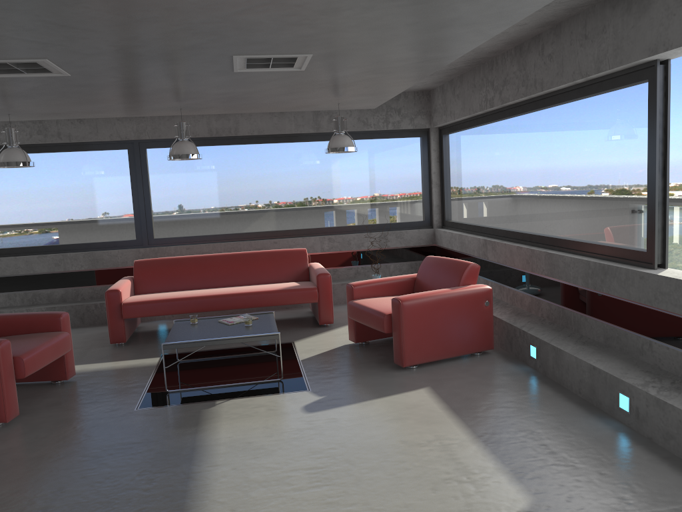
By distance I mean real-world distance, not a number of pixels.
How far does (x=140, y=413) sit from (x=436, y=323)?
2.64m

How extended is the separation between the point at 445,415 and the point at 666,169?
238 cm

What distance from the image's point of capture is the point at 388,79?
545 centimetres

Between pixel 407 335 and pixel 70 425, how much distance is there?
9.28 feet

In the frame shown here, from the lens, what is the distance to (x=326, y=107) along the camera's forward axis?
7.14m

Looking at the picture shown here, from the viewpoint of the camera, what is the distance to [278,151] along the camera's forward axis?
855cm

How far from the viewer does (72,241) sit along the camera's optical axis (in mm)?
8221

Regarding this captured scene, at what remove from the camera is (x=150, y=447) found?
4026 millimetres

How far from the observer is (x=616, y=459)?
11.5 ft

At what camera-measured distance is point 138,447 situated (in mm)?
4035

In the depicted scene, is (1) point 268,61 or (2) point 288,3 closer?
(2) point 288,3

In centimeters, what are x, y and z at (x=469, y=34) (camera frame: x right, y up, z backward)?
(84, 146, -389)

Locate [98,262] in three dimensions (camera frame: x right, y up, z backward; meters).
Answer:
(-3.36, -0.09, -8.16)

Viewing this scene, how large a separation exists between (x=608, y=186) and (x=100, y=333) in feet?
19.8

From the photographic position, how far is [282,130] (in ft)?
27.5

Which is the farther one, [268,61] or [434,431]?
[268,61]

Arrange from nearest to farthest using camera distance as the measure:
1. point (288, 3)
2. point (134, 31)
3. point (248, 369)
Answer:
point (288, 3)
point (134, 31)
point (248, 369)

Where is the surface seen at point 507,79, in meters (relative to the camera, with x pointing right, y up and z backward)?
(1.74, 1.85, -6.19)

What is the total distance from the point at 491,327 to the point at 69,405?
3.83 meters

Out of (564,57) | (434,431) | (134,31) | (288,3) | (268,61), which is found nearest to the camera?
(288,3)

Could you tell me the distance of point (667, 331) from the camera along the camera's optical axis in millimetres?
4081

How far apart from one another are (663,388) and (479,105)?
4.11 m
